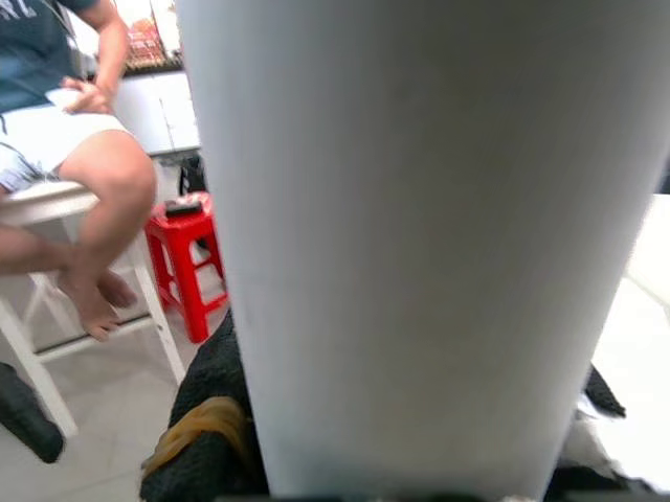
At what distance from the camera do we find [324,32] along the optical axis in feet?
0.107

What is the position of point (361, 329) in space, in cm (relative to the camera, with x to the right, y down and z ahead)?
(0.3, 0.9, 4.2)

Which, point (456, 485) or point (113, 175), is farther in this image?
point (113, 175)

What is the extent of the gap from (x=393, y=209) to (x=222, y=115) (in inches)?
0.72

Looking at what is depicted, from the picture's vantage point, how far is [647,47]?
0.108ft

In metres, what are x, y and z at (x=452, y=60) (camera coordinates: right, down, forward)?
(0.009, -0.014, 0.032)

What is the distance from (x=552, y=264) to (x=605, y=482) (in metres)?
0.043

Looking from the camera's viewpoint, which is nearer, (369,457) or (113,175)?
(369,457)

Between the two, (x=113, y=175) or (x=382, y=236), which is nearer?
(x=382, y=236)

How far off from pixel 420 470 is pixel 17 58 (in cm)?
112.1

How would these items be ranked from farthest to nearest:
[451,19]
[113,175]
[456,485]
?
[113,175], [456,485], [451,19]

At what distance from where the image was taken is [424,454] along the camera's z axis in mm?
49

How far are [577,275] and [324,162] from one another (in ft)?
0.089

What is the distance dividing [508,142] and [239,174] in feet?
0.080

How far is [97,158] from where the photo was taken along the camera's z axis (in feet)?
3.034

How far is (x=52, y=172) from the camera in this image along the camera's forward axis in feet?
3.017

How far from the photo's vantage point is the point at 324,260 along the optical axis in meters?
0.040

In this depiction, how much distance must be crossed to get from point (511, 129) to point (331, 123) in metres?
0.015

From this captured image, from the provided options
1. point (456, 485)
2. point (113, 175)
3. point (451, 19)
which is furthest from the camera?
point (113, 175)

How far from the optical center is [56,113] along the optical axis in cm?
91.5

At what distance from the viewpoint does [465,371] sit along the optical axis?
43 mm

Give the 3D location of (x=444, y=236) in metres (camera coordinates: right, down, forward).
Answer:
(0.010, -0.001, 0.037)

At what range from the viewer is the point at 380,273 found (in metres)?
0.039
